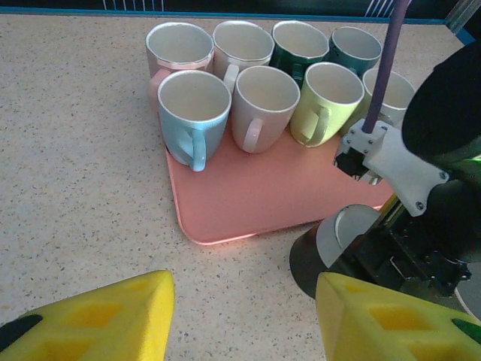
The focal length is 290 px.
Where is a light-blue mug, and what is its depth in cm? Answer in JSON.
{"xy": [194, 113], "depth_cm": 34.6}
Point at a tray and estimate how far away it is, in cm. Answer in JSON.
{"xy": [248, 188], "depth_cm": 39.7}
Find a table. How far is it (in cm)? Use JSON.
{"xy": [75, 188], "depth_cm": 35.8}
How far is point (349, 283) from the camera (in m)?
0.08
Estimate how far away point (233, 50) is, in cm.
40.6
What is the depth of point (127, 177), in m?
0.38
